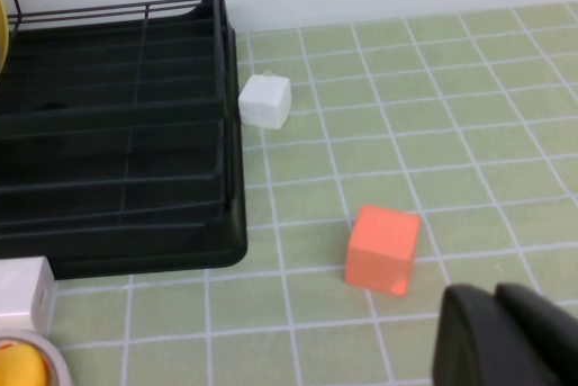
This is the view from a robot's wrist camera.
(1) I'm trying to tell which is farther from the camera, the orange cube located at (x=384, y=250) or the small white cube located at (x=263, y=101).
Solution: The small white cube
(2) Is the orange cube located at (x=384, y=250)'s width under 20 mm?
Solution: No
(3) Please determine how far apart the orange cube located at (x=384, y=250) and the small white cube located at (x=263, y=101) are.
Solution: 7.5 in
